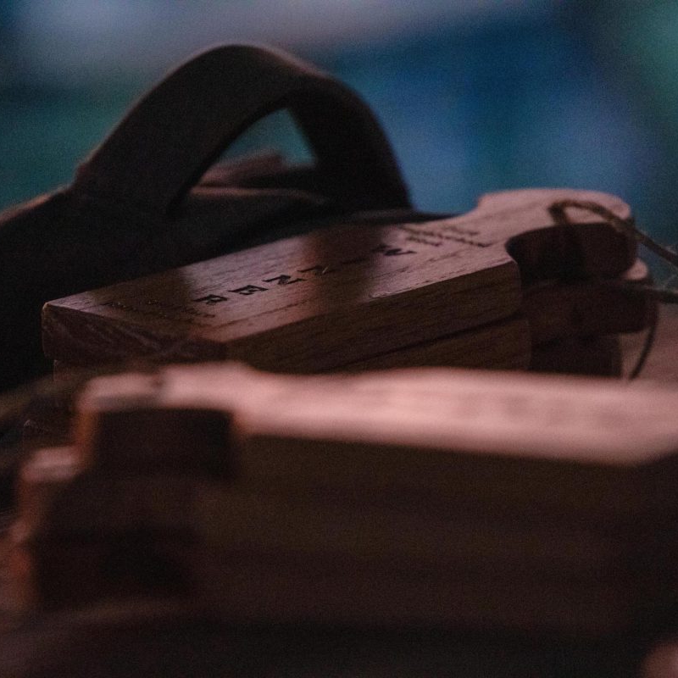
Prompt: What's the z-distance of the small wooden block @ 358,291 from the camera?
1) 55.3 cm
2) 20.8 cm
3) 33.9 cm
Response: 3

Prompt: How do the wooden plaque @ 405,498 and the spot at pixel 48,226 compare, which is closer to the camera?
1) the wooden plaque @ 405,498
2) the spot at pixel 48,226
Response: 1

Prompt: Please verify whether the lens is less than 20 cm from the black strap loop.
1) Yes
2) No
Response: 2

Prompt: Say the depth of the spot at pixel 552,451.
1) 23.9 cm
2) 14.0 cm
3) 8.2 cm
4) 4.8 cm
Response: 1

